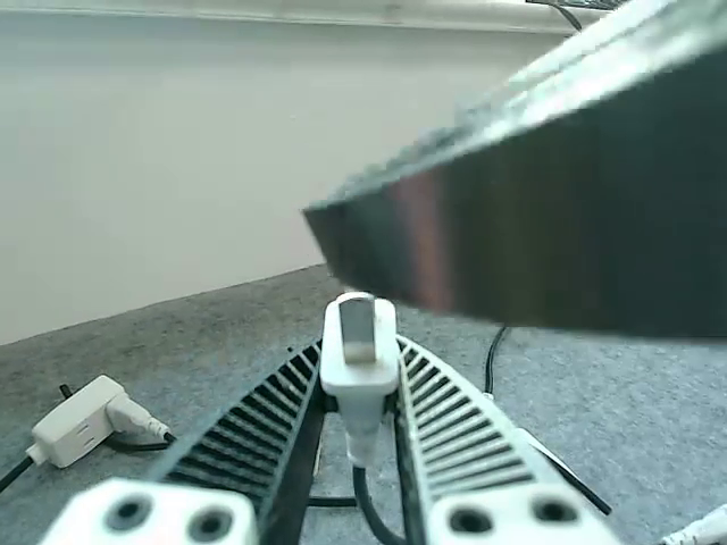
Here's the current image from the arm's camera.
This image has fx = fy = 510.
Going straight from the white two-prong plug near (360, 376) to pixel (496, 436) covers 3.1 centimetres.
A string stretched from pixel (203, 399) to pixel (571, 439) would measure 26.3 centimetres.
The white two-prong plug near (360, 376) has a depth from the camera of 10.9 centimetres.
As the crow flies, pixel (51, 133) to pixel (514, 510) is 44.4 centimetres.
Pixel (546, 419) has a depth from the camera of 37.9 centimetres.
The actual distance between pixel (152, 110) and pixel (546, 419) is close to 40.2 centimetres.
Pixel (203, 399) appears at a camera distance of 37.3 centimetres.
